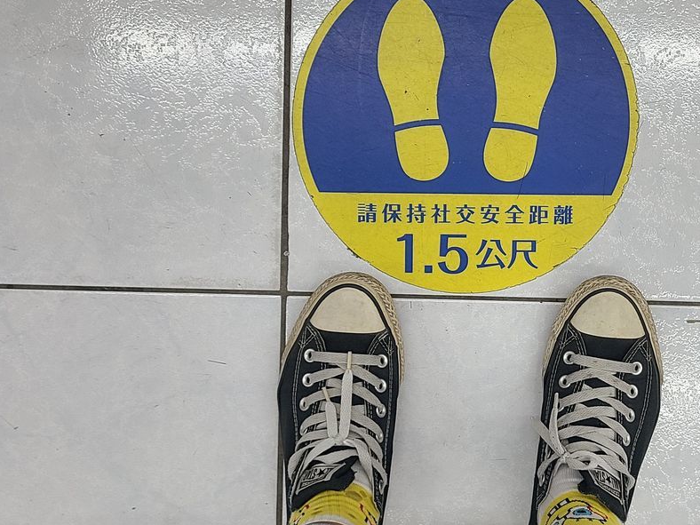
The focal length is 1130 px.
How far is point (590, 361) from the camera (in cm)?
93.8
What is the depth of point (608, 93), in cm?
93.6
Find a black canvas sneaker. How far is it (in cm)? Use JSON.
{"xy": [593, 410], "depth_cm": 94.7}
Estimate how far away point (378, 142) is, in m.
0.93
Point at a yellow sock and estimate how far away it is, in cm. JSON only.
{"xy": [340, 510], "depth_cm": 90.0}
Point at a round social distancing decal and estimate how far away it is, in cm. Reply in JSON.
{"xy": [466, 120], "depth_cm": 93.1}
